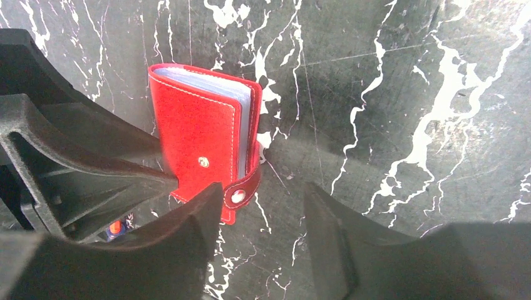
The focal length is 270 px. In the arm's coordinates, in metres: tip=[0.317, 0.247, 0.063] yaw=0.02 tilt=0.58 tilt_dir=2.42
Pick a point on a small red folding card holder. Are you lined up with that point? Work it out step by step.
Small red folding card holder: at (207, 119)
Spot straight below the gripper: (283, 148)
Error right in the image ≈ -0.036 m
Error up in the image ≈ 0.028 m
Image right, in the arm's axes = (cos(yaw), sin(yaw)) = (cos(0.02), sin(0.02)) = (1.000, 0.020)
Image up, in the arm's axes = (-sin(yaw), cos(yaw)) = (-0.020, 1.000)
Move = error right × image right + error up × image up = -0.036 × (1.000, 0.020) + 0.028 × (-0.020, 1.000) = (-0.037, 0.027) m
Goal = tip + move = (0.317, 0.247) + (-0.037, 0.027) = (0.280, 0.274) m
Length of the move = √((-0.037)² + 0.027²) = 0.046 m
Lined up (within 0.02 m)? 0.046 ≥ 0.02, so no
